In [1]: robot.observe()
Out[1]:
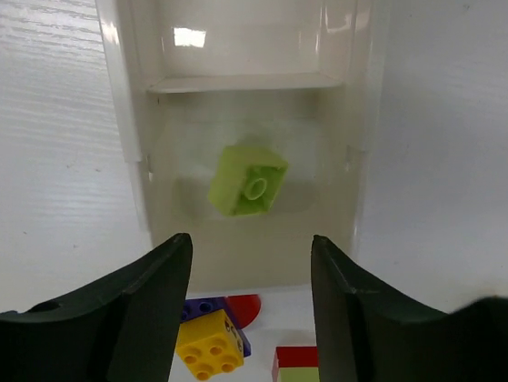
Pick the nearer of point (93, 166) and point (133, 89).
Point (133, 89)
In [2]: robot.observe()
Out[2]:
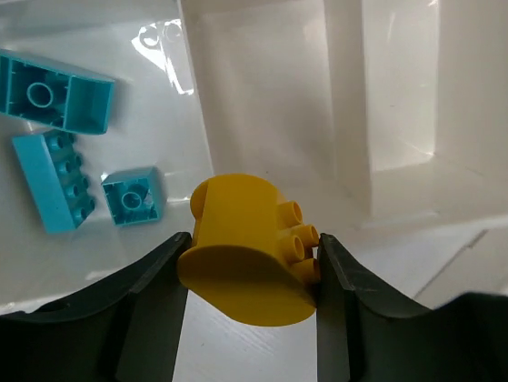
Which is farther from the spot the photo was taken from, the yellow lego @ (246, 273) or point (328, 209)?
Point (328, 209)
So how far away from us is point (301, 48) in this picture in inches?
9.2 in
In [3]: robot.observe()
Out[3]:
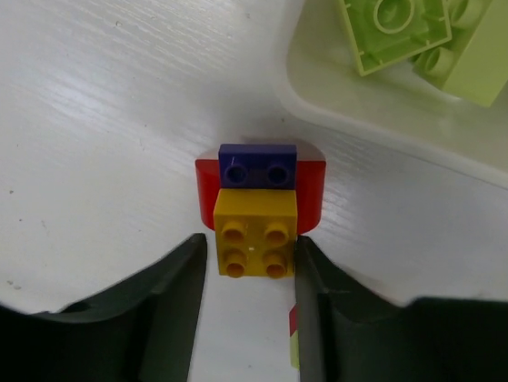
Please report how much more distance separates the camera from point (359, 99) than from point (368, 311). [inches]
1.8 in
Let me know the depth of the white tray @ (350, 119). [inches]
4.0 in
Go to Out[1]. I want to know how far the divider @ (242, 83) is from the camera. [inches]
6.6 in
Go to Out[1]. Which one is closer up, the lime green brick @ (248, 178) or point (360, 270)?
Point (360, 270)
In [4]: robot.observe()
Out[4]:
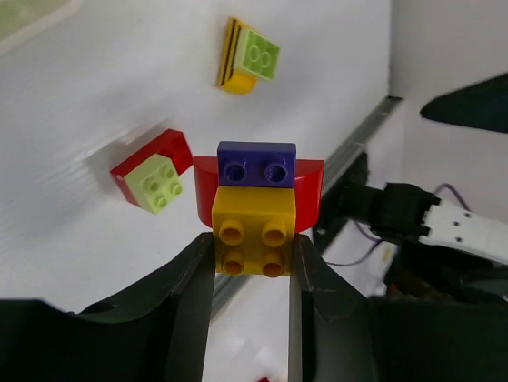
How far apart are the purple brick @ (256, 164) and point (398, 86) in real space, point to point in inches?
27.0 in
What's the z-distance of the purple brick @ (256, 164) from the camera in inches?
5.7 in
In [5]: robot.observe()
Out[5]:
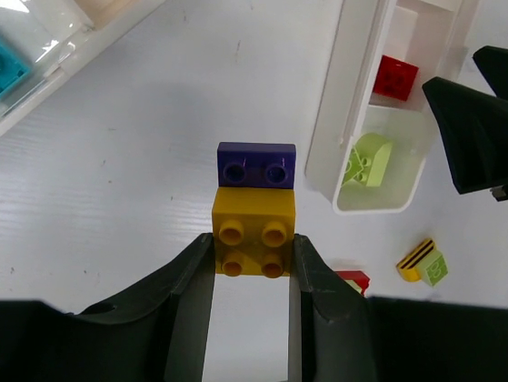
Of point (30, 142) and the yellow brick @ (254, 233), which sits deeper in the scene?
Point (30, 142)
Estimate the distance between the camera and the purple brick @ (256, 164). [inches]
5.6 in
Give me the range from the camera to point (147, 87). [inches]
10.5 in
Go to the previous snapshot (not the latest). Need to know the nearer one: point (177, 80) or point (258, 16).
Point (177, 80)
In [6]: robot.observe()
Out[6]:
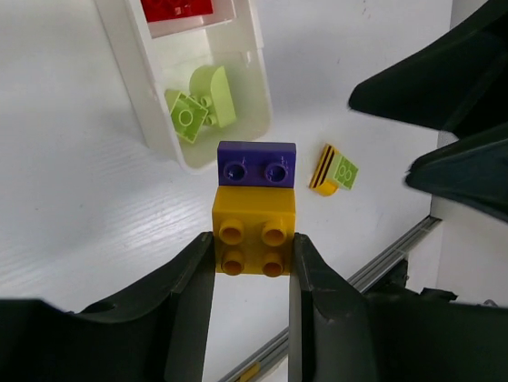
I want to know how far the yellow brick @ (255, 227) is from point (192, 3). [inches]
8.4 in
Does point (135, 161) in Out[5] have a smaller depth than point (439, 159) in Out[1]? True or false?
False
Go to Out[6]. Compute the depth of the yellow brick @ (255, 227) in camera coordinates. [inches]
5.3 in
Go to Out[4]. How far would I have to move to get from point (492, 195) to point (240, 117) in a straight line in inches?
25.7 in
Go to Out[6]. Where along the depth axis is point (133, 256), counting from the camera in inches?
12.2 in
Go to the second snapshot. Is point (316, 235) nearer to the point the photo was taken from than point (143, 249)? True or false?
True
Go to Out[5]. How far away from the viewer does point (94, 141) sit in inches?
10.4 in
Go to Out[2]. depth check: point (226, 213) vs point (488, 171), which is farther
Point (488, 171)
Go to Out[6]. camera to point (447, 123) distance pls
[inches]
8.1 in
